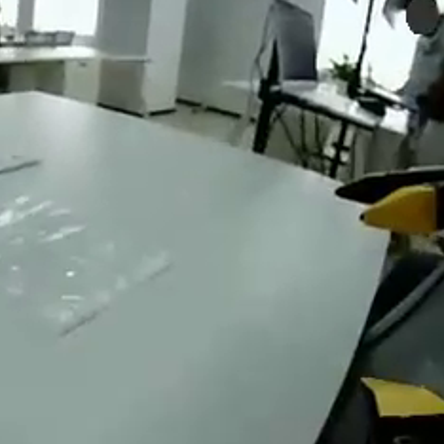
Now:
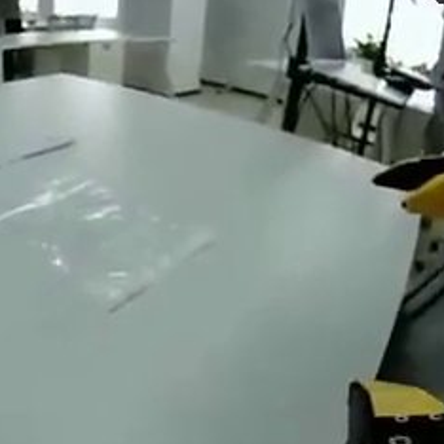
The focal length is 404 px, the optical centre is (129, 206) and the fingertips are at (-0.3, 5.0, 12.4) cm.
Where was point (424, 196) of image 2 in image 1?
[384, 210]
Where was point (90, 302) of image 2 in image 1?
[46, 323]
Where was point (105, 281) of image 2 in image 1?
[59, 304]
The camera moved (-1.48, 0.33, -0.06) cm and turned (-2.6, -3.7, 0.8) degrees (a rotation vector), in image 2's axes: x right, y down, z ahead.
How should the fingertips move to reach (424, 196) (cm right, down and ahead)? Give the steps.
Same point in image 1: (384, 210)
Lens distortion: too large to triangulate
Depth ≈ 20.2 cm
Right of the camera ≈ 18.3 cm
Down from the camera ≈ -0.6 cm
From the fingertips = (right, down, depth) − fingertips = (18.3, -0.6, 20.2) − (-0.3, 5.0, 12.4) = (18.6, -5.6, 7.8) cm
Between the fingers? no
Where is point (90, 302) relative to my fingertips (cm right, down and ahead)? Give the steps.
Same point in image 1: (46, 323)
Lens distortion: too large to triangulate
Depth ≈ 34.6 cm
Right of the camera ≈ -3.5 cm
Down from the camera ≈ 8.4 cm
From the fingertips = (right, down, depth) − fingertips = (-3.5, 8.4, 34.6) − (-0.3, 5.0, 12.4) = (-3.2, 3.4, 22.2) cm
Between the fingers? no
